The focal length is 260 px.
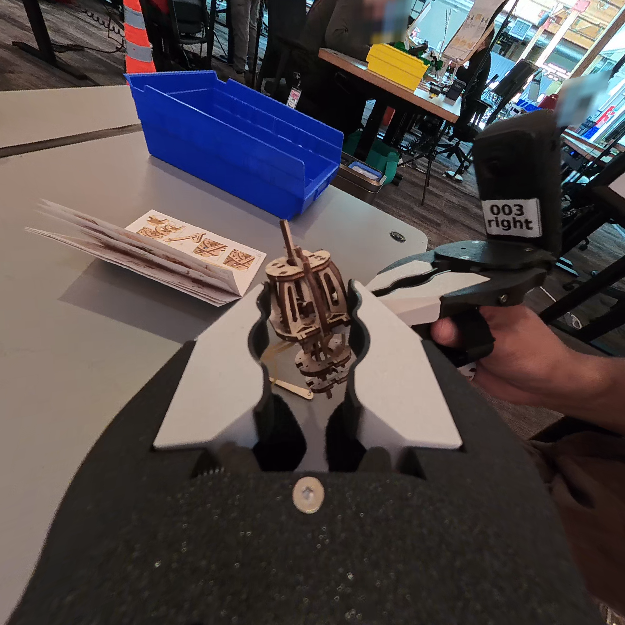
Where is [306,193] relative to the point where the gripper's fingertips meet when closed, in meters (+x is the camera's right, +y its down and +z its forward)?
(-0.010, -0.174, 0.262)

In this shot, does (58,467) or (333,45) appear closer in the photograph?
(58,467)

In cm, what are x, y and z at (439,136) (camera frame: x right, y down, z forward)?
(110.5, -152.8, 227.3)

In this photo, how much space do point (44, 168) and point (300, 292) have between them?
0.450 metres

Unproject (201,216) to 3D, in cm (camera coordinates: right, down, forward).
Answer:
(-16.2, -14.0, 38.3)

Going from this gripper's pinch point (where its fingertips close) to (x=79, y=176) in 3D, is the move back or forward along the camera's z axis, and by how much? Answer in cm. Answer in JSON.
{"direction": "forward", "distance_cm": 20.7}

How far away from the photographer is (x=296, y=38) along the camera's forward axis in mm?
1727

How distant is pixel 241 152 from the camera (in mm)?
380

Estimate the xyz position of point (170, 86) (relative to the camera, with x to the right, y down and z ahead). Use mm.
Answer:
(-234, -374, 433)

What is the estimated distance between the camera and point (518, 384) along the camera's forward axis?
0.214 m

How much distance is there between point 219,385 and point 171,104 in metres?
0.458

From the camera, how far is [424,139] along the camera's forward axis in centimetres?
302.8

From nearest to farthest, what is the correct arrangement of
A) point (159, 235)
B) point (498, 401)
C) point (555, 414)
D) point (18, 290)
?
1. point (18, 290)
2. point (159, 235)
3. point (498, 401)
4. point (555, 414)

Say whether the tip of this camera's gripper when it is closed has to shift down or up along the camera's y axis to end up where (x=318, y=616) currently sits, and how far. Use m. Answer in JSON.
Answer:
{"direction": "down", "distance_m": 0.057}

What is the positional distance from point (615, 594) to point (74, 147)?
76.6 cm

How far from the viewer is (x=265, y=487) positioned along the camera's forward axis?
0.051 metres

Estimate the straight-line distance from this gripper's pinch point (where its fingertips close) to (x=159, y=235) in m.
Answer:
0.277

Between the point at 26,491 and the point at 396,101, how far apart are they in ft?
5.762

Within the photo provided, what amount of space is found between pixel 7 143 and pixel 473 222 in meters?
3.017

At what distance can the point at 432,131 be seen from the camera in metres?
3.008

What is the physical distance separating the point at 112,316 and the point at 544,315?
754 mm

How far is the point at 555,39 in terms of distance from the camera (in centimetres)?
418.5

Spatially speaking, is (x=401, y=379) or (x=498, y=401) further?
(x=498, y=401)

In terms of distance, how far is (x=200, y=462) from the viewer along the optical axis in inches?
2.31

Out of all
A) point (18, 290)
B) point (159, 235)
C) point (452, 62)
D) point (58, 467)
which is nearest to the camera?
point (58, 467)

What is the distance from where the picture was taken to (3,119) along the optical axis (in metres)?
0.388
